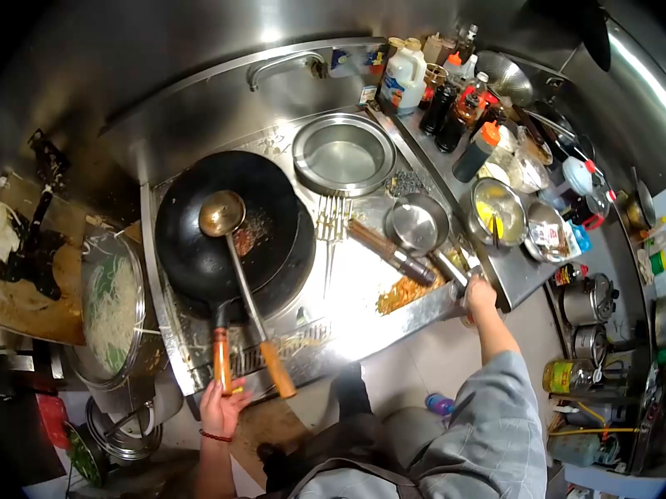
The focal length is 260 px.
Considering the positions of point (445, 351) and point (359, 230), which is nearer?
point (359, 230)

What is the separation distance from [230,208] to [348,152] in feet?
1.36

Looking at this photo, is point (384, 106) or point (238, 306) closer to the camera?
point (238, 306)

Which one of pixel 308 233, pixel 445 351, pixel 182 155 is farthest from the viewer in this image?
pixel 445 351

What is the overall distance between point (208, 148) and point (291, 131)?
313 mm

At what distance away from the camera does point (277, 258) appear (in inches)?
22.62

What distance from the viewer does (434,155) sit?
734 millimetres

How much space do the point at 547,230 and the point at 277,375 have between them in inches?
33.61

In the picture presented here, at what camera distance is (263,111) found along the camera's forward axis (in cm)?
85.8

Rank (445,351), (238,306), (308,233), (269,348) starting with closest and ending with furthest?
1. (269,348)
2. (238,306)
3. (308,233)
4. (445,351)

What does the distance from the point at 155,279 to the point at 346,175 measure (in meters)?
0.69

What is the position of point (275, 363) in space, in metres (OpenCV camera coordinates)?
(-0.104, 0.200, 0.414)

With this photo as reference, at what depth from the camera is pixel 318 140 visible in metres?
0.93

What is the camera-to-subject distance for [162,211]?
541 mm

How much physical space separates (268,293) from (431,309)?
0.40 metres

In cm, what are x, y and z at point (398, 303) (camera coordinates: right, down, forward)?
(16.6, 13.5, 62.6)

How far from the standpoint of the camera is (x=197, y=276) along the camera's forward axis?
1.736 feet

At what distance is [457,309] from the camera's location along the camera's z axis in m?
0.61

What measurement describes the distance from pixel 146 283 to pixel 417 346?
139.7 centimetres

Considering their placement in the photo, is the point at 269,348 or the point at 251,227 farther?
the point at 251,227

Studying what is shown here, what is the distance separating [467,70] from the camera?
0.71 metres

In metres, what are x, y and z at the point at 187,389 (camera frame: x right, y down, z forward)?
(-0.388, 0.359, 0.520)

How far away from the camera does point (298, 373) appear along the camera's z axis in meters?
0.54
